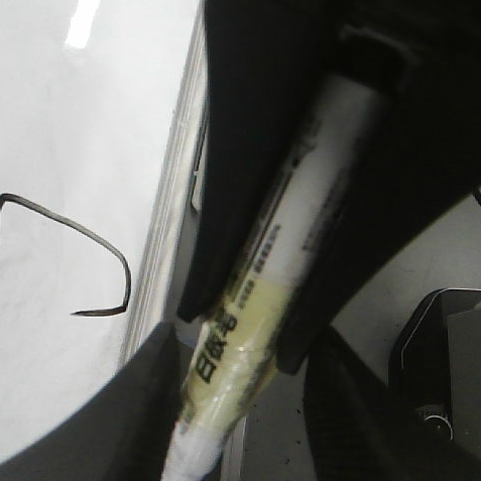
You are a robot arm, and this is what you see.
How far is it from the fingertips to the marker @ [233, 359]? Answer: Something like 0.9 cm.
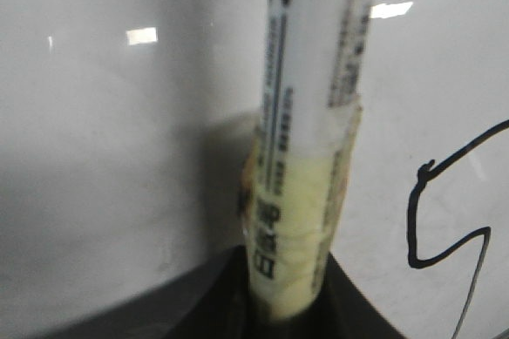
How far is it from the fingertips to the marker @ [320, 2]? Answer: Something like 8.0 cm.
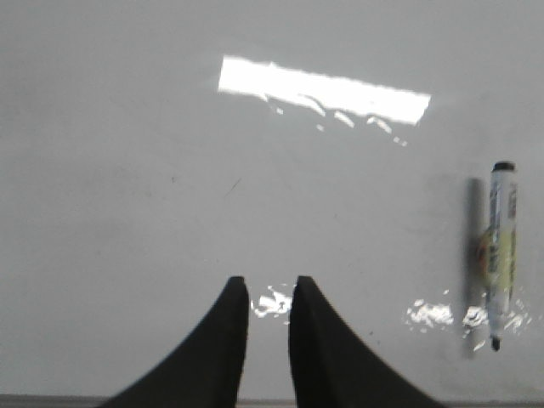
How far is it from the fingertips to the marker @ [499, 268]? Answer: Something like 22.7 cm.
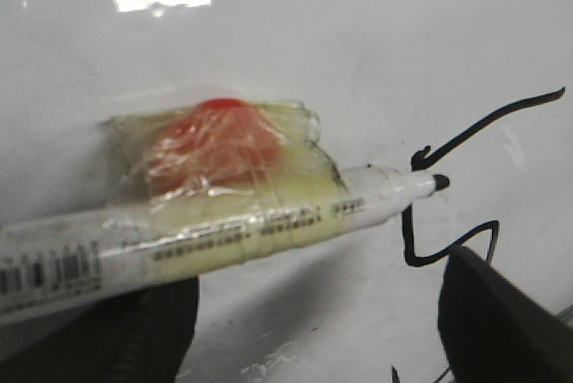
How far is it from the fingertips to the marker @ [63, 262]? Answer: Something like 5.6 cm.
